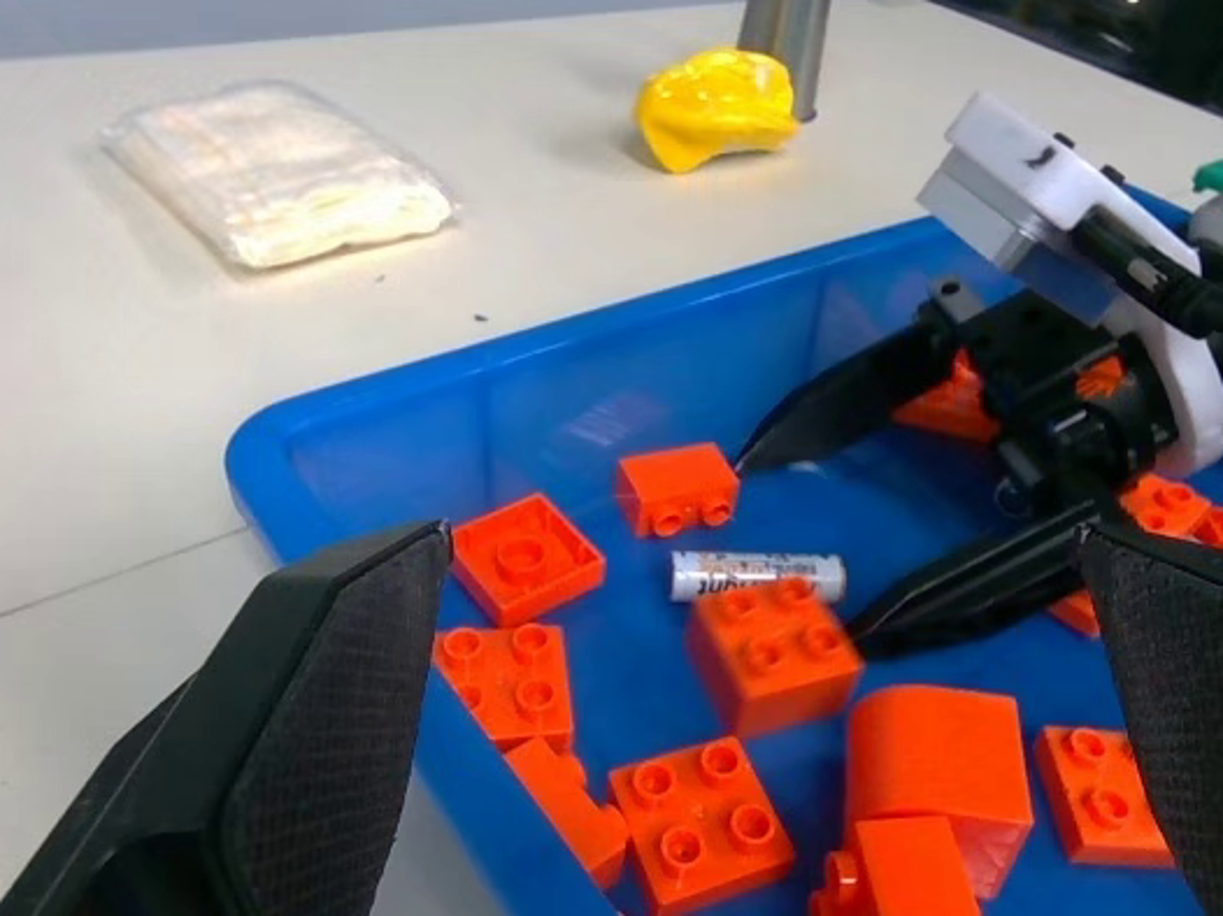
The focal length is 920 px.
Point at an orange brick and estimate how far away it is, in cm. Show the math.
Pixel: (770, 645)
Edges: (756, 587), (801, 722)
Size in the image = sqrt((801 - 756)^2 + (722 - 587)^2) = 142 px
Physical size ≈ 3.3 cm
Depth = focal length * physical size / size in the image = 920 * 3.3 / 142 = 21.4 cm
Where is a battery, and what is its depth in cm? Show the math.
Pixel: (752, 573)
Edges: (670, 577), (847, 577)
Size in the image = 847 - 670 = 177 px
Physical size ≈ 4.5 cm
Depth = focal length * physical size / size in the image = 920 * 4.5 / 177 = 23.4 cm
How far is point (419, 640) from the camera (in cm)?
9.1
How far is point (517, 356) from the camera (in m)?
0.218
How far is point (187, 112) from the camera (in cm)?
38.7
